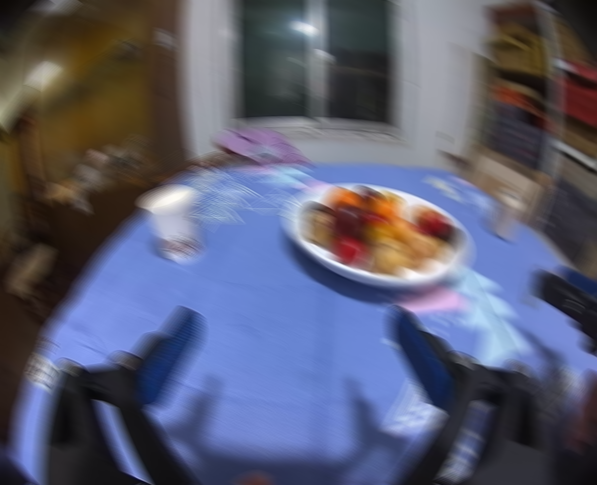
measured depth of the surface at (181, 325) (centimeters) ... 8.7
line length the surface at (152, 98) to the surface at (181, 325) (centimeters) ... 118.5
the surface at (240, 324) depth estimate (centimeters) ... 21.0
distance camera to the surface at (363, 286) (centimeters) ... 25.1
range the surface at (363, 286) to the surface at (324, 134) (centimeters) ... 131.0
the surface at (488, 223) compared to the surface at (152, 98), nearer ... surface at (488, 223)
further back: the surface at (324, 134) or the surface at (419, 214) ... surface at (324, 134)
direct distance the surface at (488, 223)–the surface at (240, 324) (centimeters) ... 49.3
